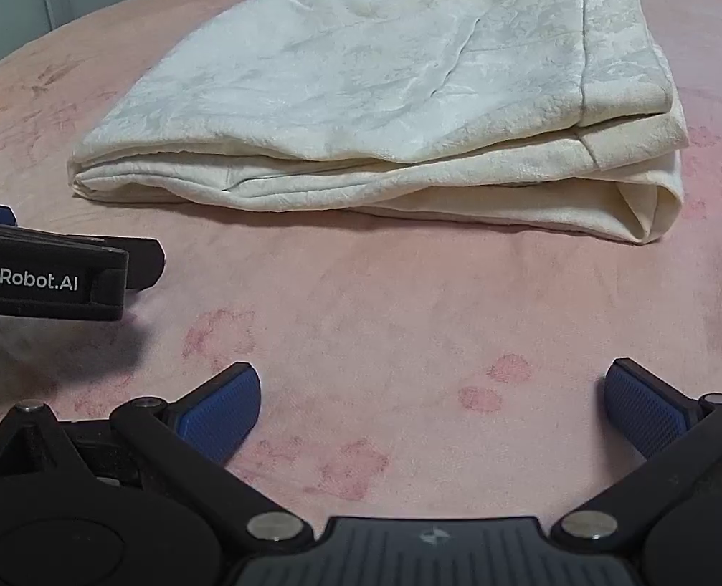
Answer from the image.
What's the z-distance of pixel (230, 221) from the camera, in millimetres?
I'd estimate 217 millimetres.
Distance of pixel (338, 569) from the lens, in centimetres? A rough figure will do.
Around 5 centimetres.
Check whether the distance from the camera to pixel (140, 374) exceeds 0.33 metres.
No.
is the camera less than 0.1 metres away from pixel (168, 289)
No.
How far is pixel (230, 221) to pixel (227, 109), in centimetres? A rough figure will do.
roughly 5 centimetres
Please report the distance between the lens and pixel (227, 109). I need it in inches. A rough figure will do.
Pixel (227, 109) sits about 8 inches away.
